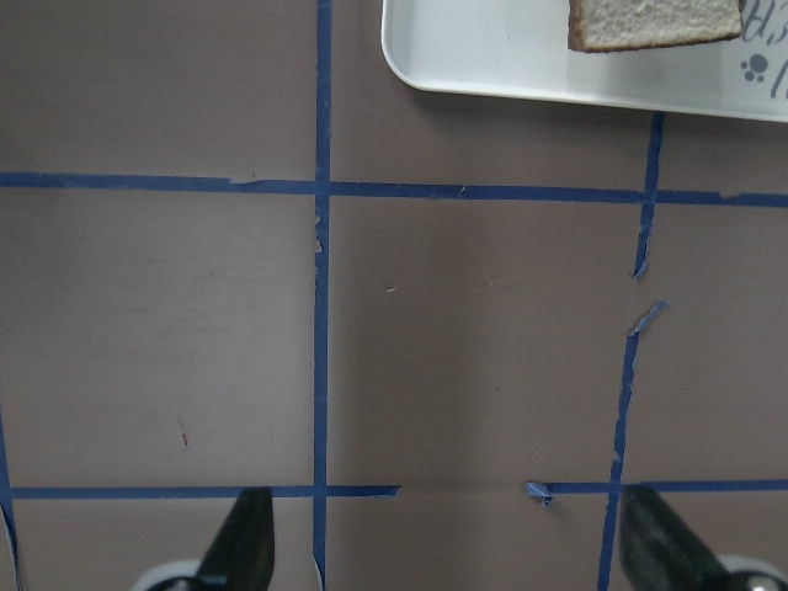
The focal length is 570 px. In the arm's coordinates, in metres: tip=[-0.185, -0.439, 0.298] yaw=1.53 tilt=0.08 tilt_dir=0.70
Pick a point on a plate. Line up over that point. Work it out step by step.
Plate: pixel (496, 48)
Going straight down, the gripper lands at: (392, 307)
Offset right in the picture ≈ 0.080 m
Offset up in the picture ≈ 0.197 m
Picture right, in the arm's axes = (cos(yaw), sin(yaw)) = (cos(1.53), sin(1.53)) = (0.041, 0.999)
Picture up, in the arm's axes = (-sin(yaw), cos(yaw)) = (-0.999, 0.041)
Move = offset right × picture right + offset up × picture up = 0.080 × (0.041, 0.999) + 0.197 × (-0.999, 0.041) = (-0.194, 0.088) m
New position = tip + move = (-0.185, -0.439) + (-0.194, 0.088) = (-0.379, -0.351) m
Distance to move = √((-0.194)² + 0.088²) = 0.213 m
Lined up before the move (within 0.02 m)? 0.213 ≥ 0.02, so no
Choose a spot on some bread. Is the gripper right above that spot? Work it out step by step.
Bread: pixel (603, 25)
Going straight down, the gripper lands at: (392, 307)
Offset right in the picture ≈ 0.135 m
Offset up in the picture ≈ 0.196 m
Picture right, in the arm's axes = (cos(yaw), sin(yaw)) = (cos(1.53), sin(1.53)) = (0.041, 0.999)
Picture up, in the arm's axes = (-sin(yaw), cos(yaw)) = (-0.999, 0.041)
Move = offset right × picture right + offset up × picture up = 0.135 × (0.041, 0.999) + 0.196 × (-0.999, 0.041) = (-0.190, 0.143) m
New position = tip + move = (-0.185, -0.439) + (-0.190, 0.143) = (-0.375, -0.296) m
Distance to move = √((-0.190)² + 0.143²) = 0.238 m
Lined up (within 0.02 m)? 0.238 ≥ 0.02, so no
